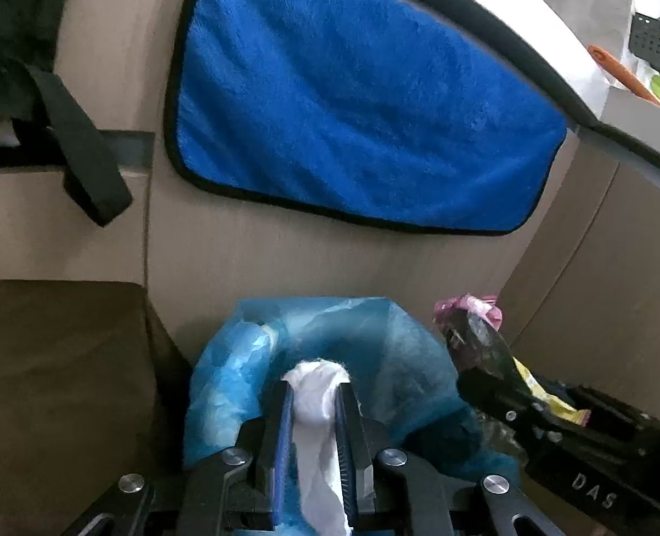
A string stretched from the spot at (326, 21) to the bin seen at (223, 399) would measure 238 mm.
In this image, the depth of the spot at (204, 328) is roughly 280 mm.
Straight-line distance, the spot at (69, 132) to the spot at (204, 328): 199 mm.
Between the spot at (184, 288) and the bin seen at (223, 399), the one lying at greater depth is the spot at (184, 288).
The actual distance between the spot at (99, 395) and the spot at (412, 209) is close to 261 mm.
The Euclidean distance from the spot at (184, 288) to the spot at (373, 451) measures 219 mm.
